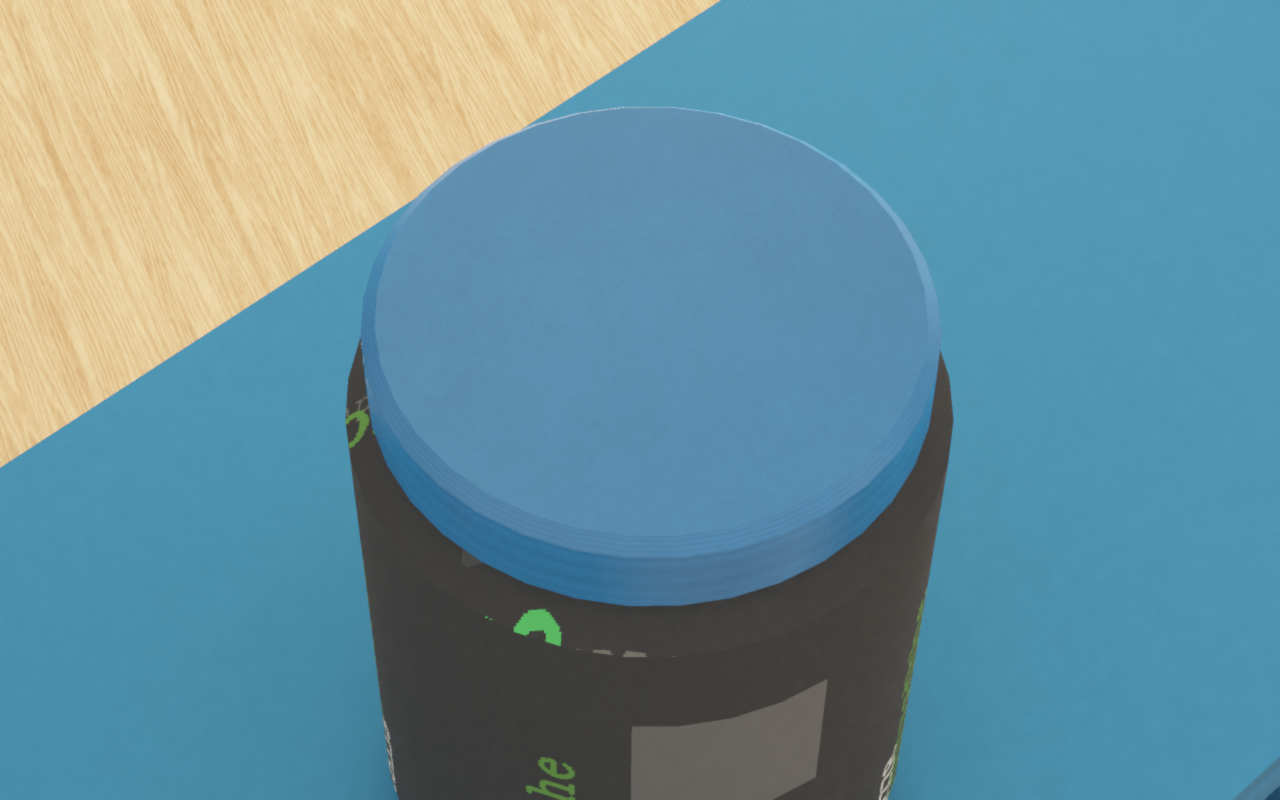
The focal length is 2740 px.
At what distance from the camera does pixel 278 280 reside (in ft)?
8.76

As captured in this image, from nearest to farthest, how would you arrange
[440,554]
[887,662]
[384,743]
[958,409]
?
[440,554] < [887,662] < [384,743] < [958,409]

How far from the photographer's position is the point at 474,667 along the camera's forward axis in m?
0.37

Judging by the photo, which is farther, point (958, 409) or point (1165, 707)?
point (958, 409)

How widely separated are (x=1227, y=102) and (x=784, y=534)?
9.26 inches

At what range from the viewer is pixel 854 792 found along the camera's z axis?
415 mm

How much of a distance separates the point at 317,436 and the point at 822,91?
128mm

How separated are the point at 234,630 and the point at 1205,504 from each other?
17.2cm

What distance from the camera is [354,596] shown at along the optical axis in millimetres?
473

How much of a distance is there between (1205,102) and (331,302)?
179 millimetres

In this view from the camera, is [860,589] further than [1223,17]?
No

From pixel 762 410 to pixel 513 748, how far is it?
6.5 cm

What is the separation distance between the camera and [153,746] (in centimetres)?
45.5

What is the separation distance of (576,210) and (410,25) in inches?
100.13

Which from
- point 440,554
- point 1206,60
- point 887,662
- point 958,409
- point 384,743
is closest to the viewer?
point 440,554

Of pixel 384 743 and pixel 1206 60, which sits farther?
pixel 1206 60

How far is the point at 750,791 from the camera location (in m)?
0.39

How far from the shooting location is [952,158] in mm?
537

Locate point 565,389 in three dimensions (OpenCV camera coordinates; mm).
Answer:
(-10, -1, 359)

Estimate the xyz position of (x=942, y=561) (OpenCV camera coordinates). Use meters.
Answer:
(0.053, 0.028, 0.479)

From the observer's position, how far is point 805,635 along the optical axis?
36.3 centimetres

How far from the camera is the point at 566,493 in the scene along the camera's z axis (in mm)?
349

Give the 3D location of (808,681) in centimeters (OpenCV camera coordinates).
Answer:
(2.3, 3.8, 37.4)
